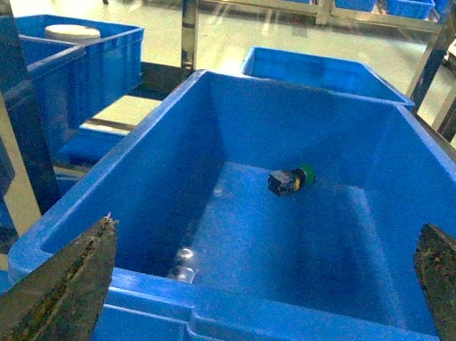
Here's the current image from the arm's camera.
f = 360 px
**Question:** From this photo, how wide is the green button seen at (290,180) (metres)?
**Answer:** 0.037m

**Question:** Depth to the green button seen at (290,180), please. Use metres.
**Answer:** 0.604m

